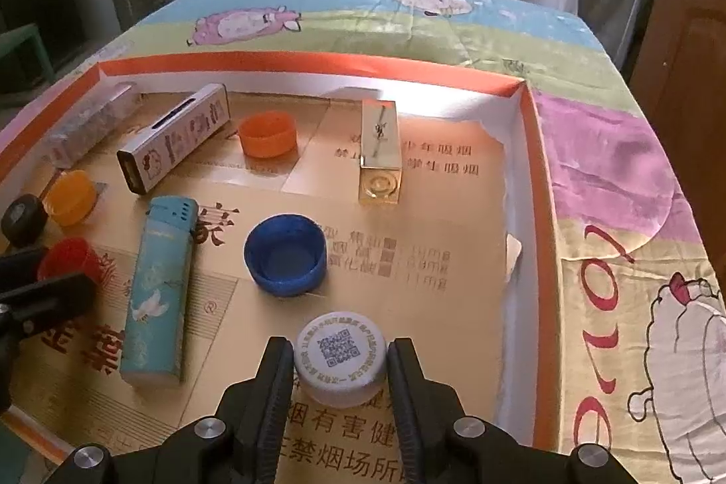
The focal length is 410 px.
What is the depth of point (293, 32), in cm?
32.3
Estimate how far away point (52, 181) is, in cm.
20.1
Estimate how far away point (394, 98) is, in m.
0.222
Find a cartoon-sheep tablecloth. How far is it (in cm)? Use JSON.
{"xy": [650, 201], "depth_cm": 18.4}
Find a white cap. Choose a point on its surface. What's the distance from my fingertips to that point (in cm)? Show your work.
Where the fingertips would meet: pixel (346, 356), depth: about 12.9 cm
White cap: pixel (341, 365), depth: about 11.7 cm
Forward = object depth - fingertip depth = 11.7 - 12.9 = -1.2 cm
Right of the fingertips: about -0.2 cm
Down from the fingertips: about -0.1 cm
Distance = sqrt(forward^2 + right^2 + down^2) = sqrt((-1.2)^2 + (-0.2)^2 + (-0.1)^2) = 1.2 cm
